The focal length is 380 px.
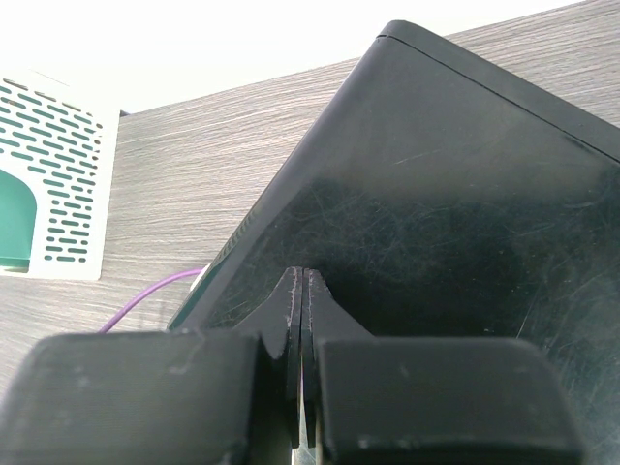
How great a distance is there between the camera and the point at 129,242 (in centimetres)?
50.1

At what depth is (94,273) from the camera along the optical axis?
1.702 feet

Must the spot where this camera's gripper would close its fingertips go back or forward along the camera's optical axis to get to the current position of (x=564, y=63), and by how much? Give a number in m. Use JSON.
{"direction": "forward", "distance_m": 0.128}

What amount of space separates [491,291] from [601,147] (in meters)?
0.05

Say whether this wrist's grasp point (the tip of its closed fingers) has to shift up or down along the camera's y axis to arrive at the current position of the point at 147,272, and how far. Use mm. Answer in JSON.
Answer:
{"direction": "down", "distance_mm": 33}

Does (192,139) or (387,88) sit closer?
(387,88)

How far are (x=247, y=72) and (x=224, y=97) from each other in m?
0.04

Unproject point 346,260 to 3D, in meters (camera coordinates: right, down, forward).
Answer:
(0.013, 0.010, 0.141)

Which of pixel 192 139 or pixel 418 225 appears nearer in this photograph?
pixel 418 225

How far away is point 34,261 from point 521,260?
0.54m

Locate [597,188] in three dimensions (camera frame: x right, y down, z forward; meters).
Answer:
(0.081, -0.012, 0.107)

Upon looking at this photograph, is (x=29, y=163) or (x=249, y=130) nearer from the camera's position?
(x=249, y=130)

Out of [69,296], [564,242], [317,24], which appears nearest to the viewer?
[564,242]

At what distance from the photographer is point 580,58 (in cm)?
27.3

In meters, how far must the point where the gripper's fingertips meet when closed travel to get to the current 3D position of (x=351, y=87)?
0.08

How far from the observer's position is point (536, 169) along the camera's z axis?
0.376 ft

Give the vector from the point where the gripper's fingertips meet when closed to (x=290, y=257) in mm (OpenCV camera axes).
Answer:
(-6, -8, 4)

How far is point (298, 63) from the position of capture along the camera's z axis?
0.40 meters

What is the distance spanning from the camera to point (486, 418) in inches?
1.20

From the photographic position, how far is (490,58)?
30.3 cm

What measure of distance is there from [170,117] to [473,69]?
44.7 cm

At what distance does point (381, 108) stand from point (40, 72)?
513 millimetres

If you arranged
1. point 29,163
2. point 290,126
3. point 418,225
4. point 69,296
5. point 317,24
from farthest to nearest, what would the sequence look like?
point 69,296
point 29,163
point 290,126
point 317,24
point 418,225

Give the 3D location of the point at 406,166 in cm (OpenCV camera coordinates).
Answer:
(3.4, -2.3, 13.4)

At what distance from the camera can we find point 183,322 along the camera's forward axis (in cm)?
18.0

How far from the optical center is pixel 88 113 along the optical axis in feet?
1.70

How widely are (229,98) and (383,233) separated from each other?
1.211ft
